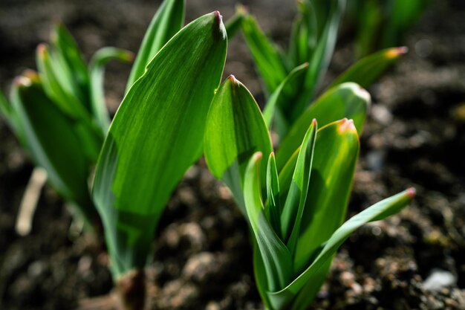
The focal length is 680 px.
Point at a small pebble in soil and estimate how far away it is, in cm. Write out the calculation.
Position in the image: (439, 280)
Opposite edges: (423, 285), (454, 276)
Size in the image = sqrt((454 - 423)^2 + (285 - 276)^2) = 32 px
True size ≈ 1.5 cm
Distance from the camera = focal length * true size / size in the image = 680 * 1.5 / 32 = 31.9 cm
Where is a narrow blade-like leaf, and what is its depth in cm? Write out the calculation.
Position in the image: (157, 139)
Opposite edges: (113, 273), (209, 14)
Size in the image = sqrt((209 - 113)^2 + (273 - 14)^2) = 276 px
True size ≈ 10.7 cm
Distance from the camera = focal length * true size / size in the image = 680 * 10.7 / 276 = 26.4 cm
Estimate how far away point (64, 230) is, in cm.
42.0
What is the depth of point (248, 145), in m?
0.27
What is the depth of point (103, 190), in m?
0.28
